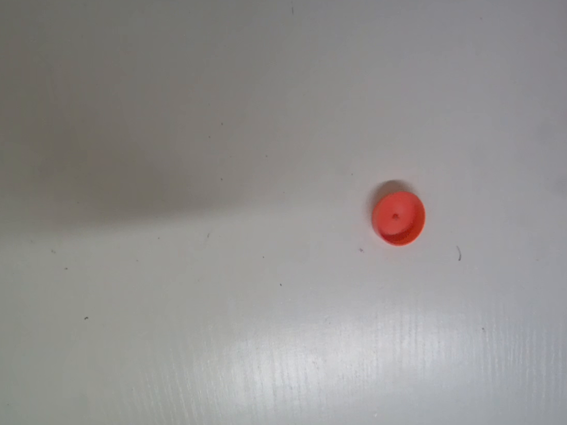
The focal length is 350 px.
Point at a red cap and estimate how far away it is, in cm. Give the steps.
Position in the image: (400, 213)
Edges: (380, 236), (418, 198)
Size in the image = √((418 - 380)² + (236 - 198)²) = 54 px
Real size ≈ 2.7 cm
Depth = focal length · real size / size in the image = 350 · 2.7 / 54 = 17.5 cm
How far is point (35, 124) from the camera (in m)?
0.158
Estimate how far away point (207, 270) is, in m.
0.180
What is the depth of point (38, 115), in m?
0.158
